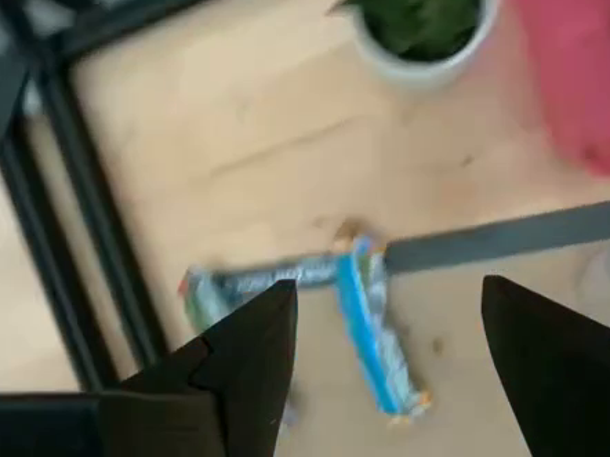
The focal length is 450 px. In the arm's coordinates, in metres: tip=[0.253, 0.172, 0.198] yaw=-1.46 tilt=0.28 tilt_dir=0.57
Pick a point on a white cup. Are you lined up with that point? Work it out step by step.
White cup: pixel (422, 15)
Spot straight below the gripper: (398, 211)
Error right in the picture: about 0.012 m
Error up in the picture: about 0.101 m
Picture right, in the arm's axes = (cos(yaw), sin(yaw)) = (cos(-1.46), sin(-1.46)) = (0.111, -0.994)
Picture up, in the arm's axes = (-sin(yaw), cos(yaw)) = (0.994, 0.111)
Move = error right * picture right + error up * picture up = 0.012 * (0.111, -0.994) + 0.101 * (0.994, 0.111) = (0.102, -0.001) m
Goal = tip + move = (0.253, 0.172) + (0.102, -0.001) = (0.355, 0.171) m
Length of the move = sqrt(0.102^2 + (-0.001)^2) = 0.102 m
Lined up (within 0.02 m)? 0.102 >= 0.02, so no
